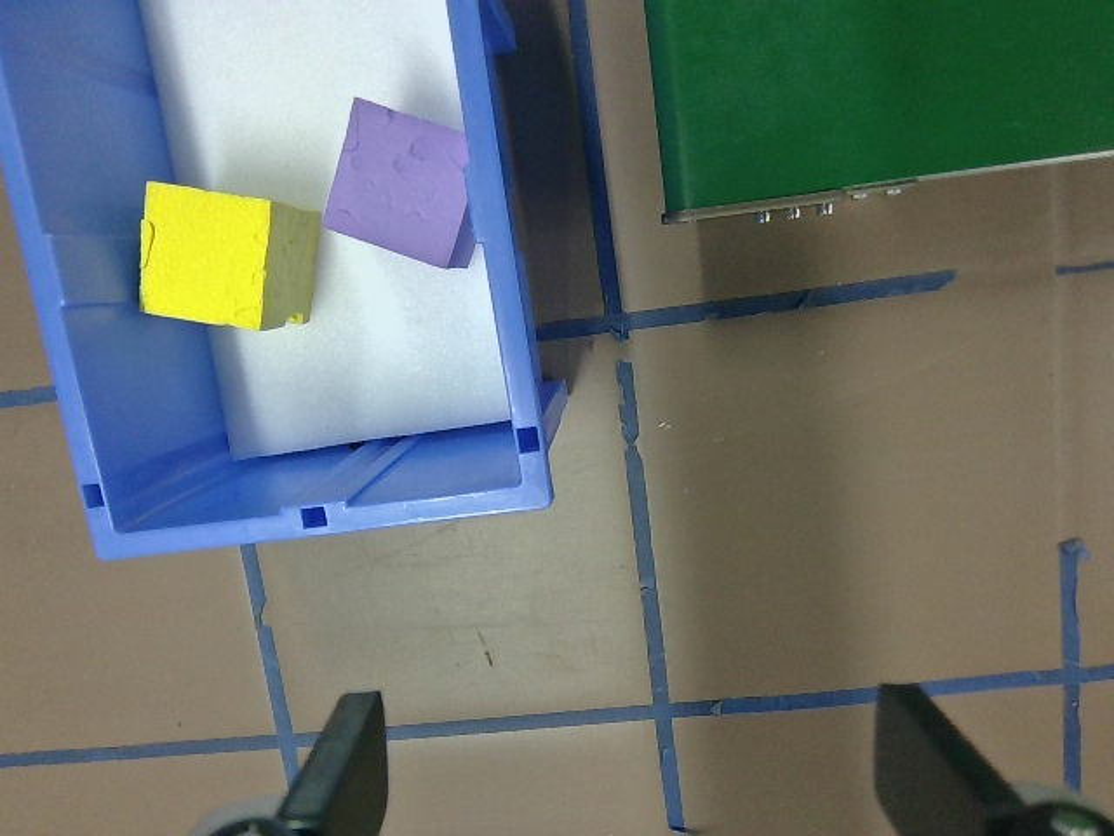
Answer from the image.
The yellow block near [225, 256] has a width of 8 cm.
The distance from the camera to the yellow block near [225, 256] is 37 cm.
